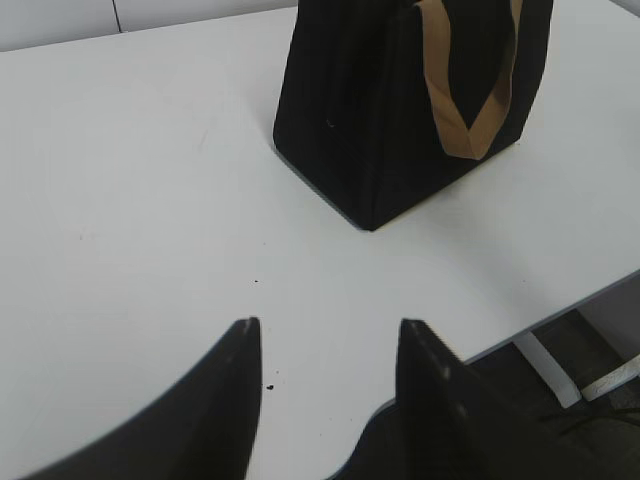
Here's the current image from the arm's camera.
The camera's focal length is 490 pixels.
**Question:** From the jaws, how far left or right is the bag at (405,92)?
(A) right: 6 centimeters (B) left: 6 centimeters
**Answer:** (A)

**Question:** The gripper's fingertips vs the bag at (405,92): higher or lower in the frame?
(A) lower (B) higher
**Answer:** (A)

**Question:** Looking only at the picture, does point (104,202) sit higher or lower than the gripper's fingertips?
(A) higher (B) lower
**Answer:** (A)

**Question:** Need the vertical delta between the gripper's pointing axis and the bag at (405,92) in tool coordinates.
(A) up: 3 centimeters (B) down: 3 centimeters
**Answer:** (A)

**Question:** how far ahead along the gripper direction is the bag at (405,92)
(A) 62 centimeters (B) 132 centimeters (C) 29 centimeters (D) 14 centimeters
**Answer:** (C)

